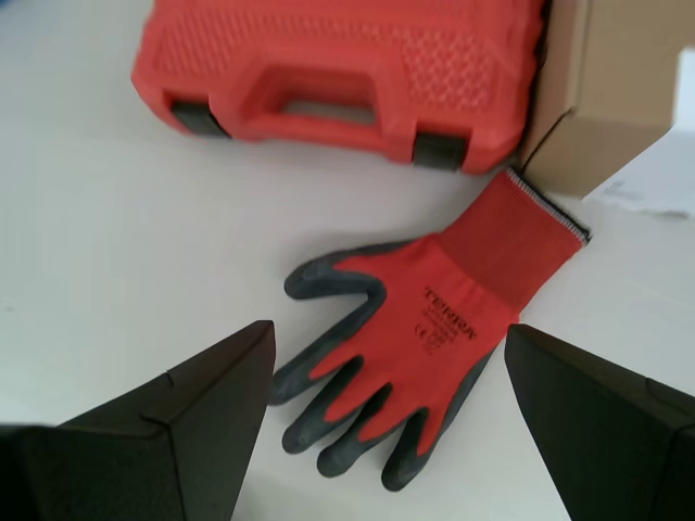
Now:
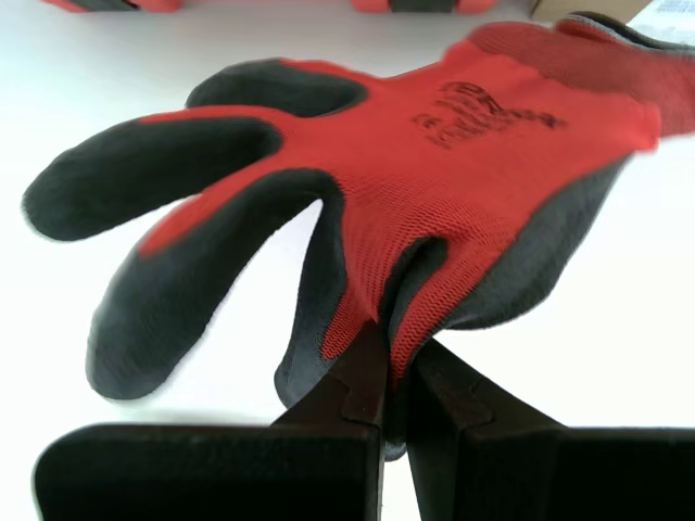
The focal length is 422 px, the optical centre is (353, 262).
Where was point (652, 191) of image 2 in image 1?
[605, 308]
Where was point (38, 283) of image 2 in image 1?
[80, 319]
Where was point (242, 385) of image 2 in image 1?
hidden
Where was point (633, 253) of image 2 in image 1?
hidden
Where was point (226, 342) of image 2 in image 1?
hidden
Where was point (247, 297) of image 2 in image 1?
hidden
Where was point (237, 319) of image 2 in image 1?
hidden
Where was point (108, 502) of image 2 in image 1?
on the gripper
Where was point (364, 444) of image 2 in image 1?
on the gripper
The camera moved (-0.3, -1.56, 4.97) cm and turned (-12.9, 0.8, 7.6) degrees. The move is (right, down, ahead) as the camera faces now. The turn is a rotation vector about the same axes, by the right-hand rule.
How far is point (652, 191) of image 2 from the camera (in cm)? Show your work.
Same point in image 1: (605, 308)
Lens distortion: small
With the camera's turn undone = (605, 308) rotated by (12.9, -0.8, -7.6) degrees = (597, 179)
Shift in x = 597 - 652 = -55 px
Pixels from centre = 597 - 353 = 244 px
Depth = (focal length * move right - pixels from centre * move ahead) / shift = (422 * (-0.3) - 244 * 4.97) / (-55) = (-126.6 - 1212.68) / (-55) = -1339.28 / (-55) = 24.4 cm
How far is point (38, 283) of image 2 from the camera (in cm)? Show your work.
Same point in image 1: (80, 319)
Lens distortion: small
With the camera's turn undone = (80, 319) rotated by (12.9, -0.8, -7.6) degrees = (79, 260)
Shift in x = 79 - 38 = 41 px
Pixels from centre = 79 - 353 = -274 px
Depth = (focal length * move right - pixels from centre * move ahead) / shift = (422 * (-0.3) - (-274) * 4.97) / 41 = (-126.6 - (-1361.78)) / 41 = 1235.18 / 41 = 30.1 cm
